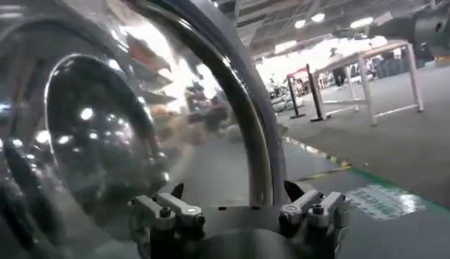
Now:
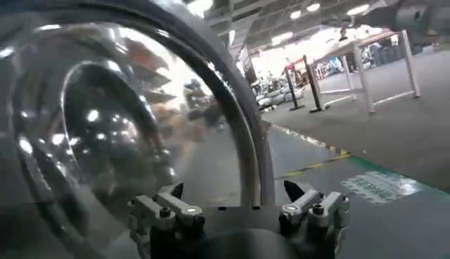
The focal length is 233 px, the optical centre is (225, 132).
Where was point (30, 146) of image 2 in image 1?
[2, 145]
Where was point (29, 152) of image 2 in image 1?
[1, 151]
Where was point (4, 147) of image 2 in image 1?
out of view
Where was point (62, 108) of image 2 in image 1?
[48, 103]
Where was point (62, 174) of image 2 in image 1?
[37, 178]
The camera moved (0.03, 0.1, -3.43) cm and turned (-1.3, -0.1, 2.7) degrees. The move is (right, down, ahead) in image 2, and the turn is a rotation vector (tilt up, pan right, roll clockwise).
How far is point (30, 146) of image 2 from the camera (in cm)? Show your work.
Same point in image 1: (2, 145)
Lens distortion: small
With the camera's turn undone = (2, 145) rotated by (1.3, 0.1, -2.7) degrees = (4, 150)
Shift in x = 4 − 30 = -26 px
Pixels from centre = 4 − 225 = -221 px
Depth = (focal length × move right − pixels from centre × move ahead) / shift = (233 × 0.03 − (-221) × (-3.43)) / (-26) = (6.99 − 758.03) / (-26) = -751.04 / (-26) = 28.9 cm
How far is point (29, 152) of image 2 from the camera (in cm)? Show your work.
Same point in image 1: (1, 151)
Lens distortion: small
With the camera's turn undone = (1, 151) rotated by (1.3, 0.1, -2.7) degrees = (3, 156)
Shift in x = 3 − 29 = -26 px
Pixels from centre = 3 − 225 = -222 px
Depth = (focal length × move right − pixels from centre × move ahead) / shift = (233 × 0.03 − (-222) × (-3.43)) / (-26) = (6.99 − 761.46) / (-26) = -754.47 / (-26) = 29.0 cm
